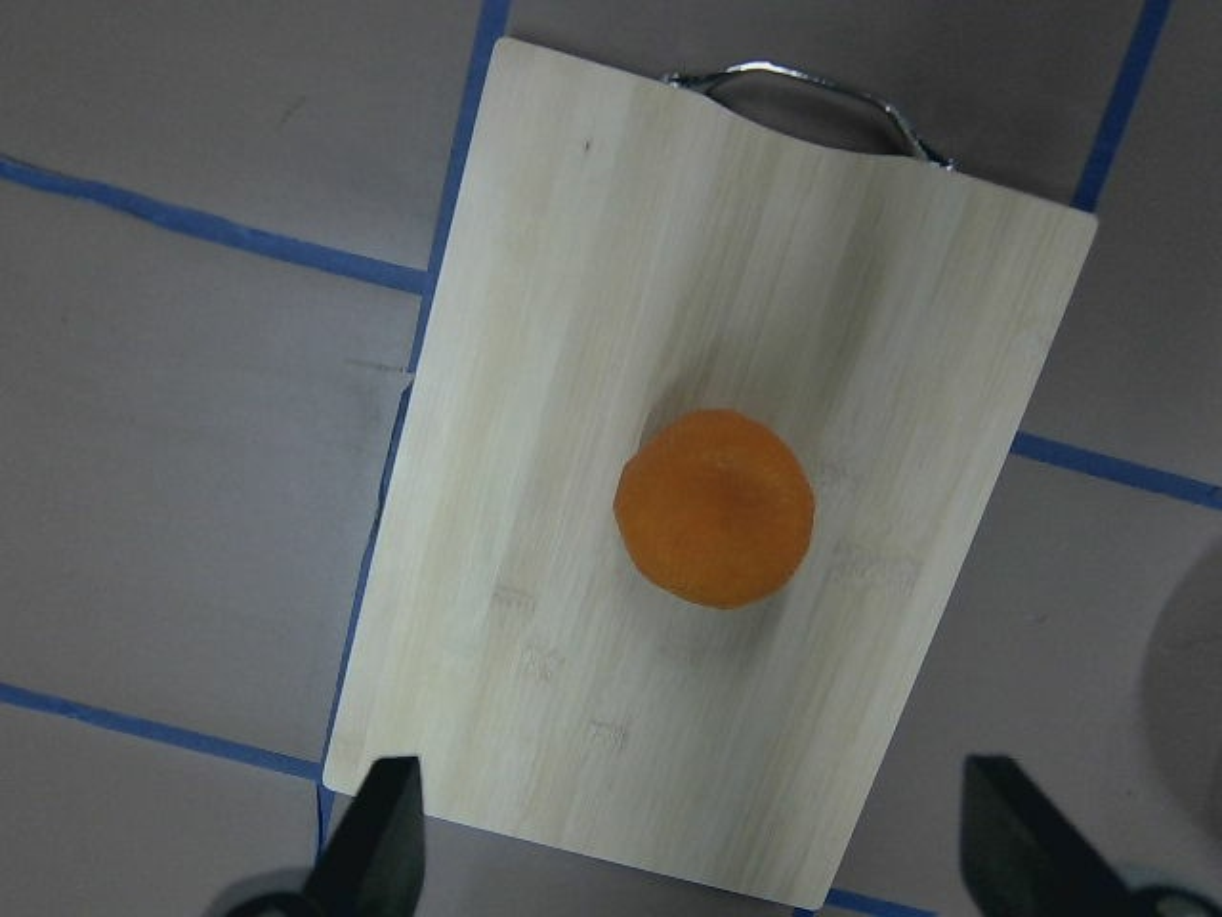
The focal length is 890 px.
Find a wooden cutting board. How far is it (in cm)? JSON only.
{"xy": [659, 258], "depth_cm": 34.4}
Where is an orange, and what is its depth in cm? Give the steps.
Position in the image: (715, 497)
Edges: (648, 442), (785, 580)
Size in the image = √((785 - 648)² + (580 - 442)²) = 194 px
Actual size ≈ 6.8 cm
Distance = focal length × actual size / size in the image = 890 × 6.8 / 194 = 31.2 cm
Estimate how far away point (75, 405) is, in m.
0.374
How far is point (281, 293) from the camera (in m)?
0.361
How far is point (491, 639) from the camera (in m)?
0.385
